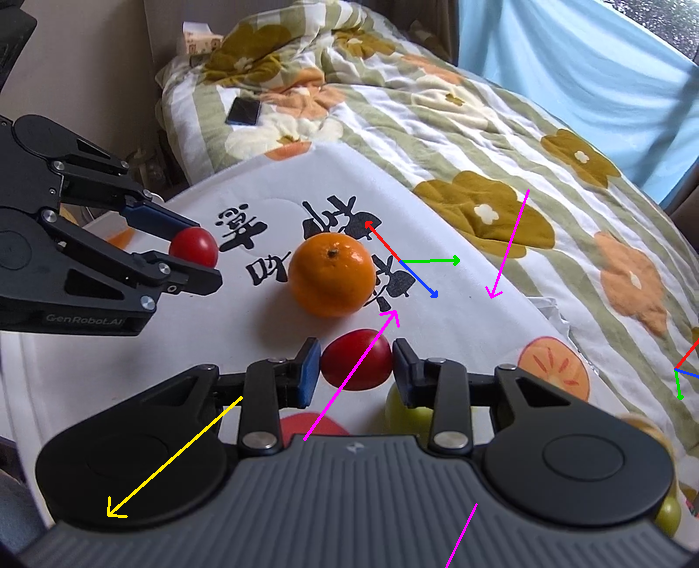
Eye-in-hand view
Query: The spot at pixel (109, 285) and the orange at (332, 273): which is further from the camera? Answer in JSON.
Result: {"result": "orange at (332, 273)"}
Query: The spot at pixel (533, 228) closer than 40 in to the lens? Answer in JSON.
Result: {"result": true}
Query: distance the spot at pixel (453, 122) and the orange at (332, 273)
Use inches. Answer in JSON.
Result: {"result_in": 30.4}
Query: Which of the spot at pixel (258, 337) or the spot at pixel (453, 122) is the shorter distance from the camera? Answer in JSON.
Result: {"result": "spot at pixel (258, 337)"}
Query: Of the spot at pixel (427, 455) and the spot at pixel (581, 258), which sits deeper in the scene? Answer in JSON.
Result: {"result": "spot at pixel (581, 258)"}
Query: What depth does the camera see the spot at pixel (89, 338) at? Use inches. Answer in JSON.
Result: {"result_in": 7.8}
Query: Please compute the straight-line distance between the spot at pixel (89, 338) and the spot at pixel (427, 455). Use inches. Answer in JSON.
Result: {"result_in": 10.8}
